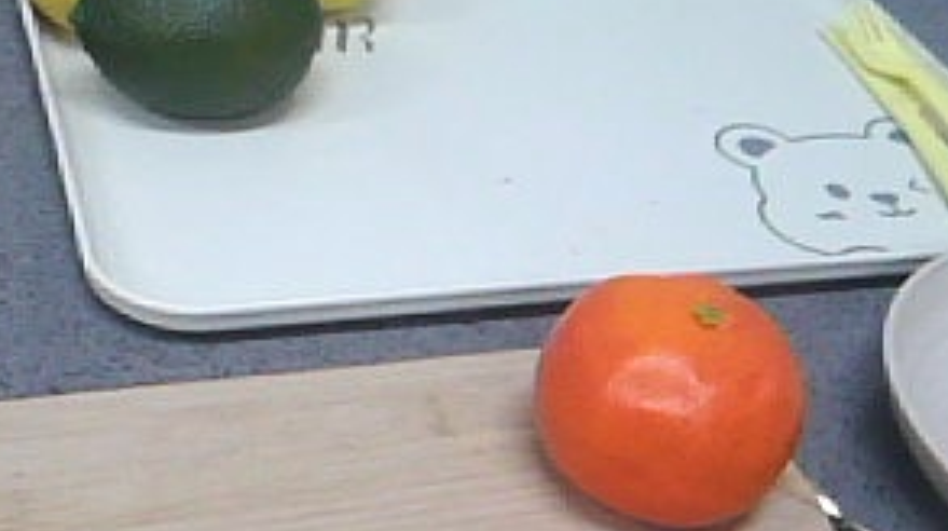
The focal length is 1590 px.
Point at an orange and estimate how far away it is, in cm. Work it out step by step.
Location: (668, 380)
Edges: (535, 403), (804, 403)
Size in pixels = 804 - 535 = 269 px
Real size ≈ 6.9 cm
Depth = focal length · real size / size in pixels = 1590 · 6.9 / 269 = 40.8 cm
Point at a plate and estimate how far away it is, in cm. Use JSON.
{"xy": [545, 118], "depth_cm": 61.6}
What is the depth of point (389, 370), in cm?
46.2
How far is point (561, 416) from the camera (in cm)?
41.3
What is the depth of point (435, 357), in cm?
46.9
